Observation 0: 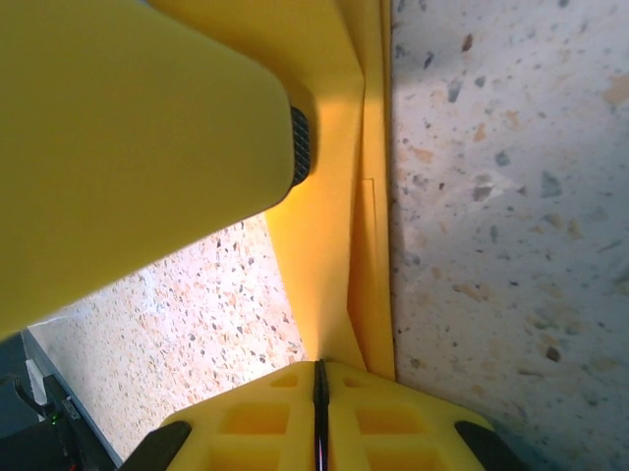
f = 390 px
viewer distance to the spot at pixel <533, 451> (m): 0.063
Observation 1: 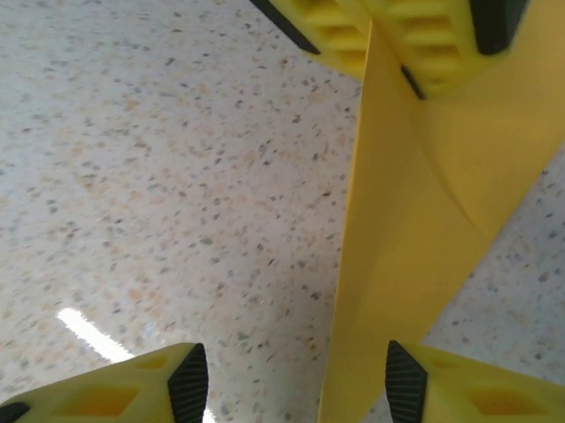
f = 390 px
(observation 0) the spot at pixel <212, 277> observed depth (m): 0.130
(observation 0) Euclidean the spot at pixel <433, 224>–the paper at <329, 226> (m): 0.022
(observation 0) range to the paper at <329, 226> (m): 0.081
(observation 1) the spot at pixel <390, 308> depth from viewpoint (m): 0.135
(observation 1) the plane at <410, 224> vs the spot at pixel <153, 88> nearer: plane at <410, 224>
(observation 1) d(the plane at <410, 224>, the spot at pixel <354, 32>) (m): 0.072
